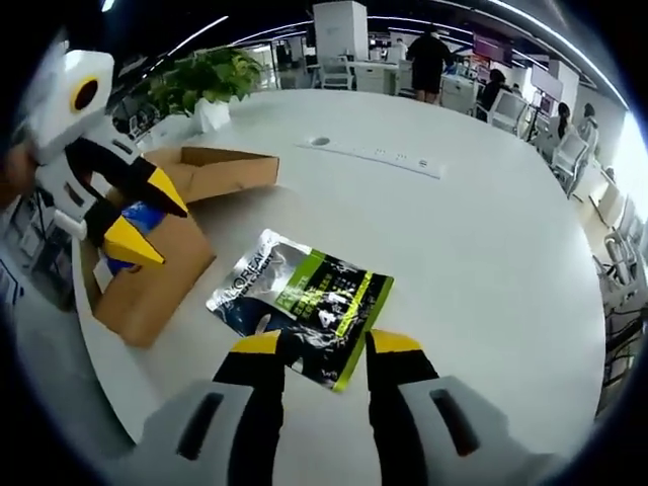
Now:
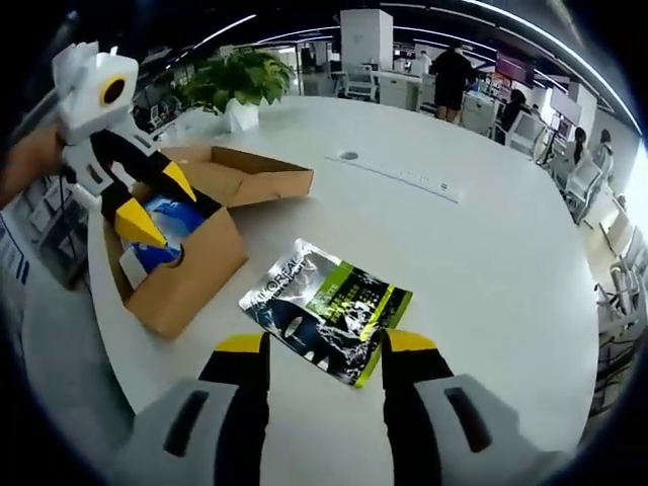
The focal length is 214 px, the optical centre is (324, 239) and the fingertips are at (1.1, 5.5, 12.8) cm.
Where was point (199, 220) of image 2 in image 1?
[158, 220]
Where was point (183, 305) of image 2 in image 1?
[153, 310]
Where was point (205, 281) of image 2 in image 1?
[171, 284]
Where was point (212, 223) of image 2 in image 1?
[169, 222]
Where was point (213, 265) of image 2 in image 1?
[177, 266]
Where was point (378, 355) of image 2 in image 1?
[358, 354]
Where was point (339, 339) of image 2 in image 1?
[313, 336]
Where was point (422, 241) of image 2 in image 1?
[402, 221]
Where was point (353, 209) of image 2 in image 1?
[325, 193]
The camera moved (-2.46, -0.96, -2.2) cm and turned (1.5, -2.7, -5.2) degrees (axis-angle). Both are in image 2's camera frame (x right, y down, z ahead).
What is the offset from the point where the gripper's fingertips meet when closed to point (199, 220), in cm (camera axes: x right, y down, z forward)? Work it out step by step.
In image 1: (158, 220)
Lens distortion: too large to triangulate
Estimated depth ≈ 22.4 cm
Right of the camera ≈ -15.0 cm
Down from the camera ≈ -2.2 cm
From the fingertips = (right, down, depth) − fingertips = (-15.0, -2.2, 22.4) − (1.1, 5.5, 12.8) = (-16.1, -7.7, 9.6) cm
Is that point where the fingertips would close? no
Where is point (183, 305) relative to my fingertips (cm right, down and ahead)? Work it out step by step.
In image 1: (153, 310)
Lens distortion: too large to triangulate
Estimated depth ≈ 19.2 cm
Right of the camera ≈ -15.7 cm
Down from the camera ≈ 7.4 cm
From the fingertips = (right, down, depth) − fingertips = (-15.7, 7.4, 19.2) − (1.1, 5.5, 12.8) = (-16.8, 1.9, 6.4) cm
Is that point where the fingertips would close? no
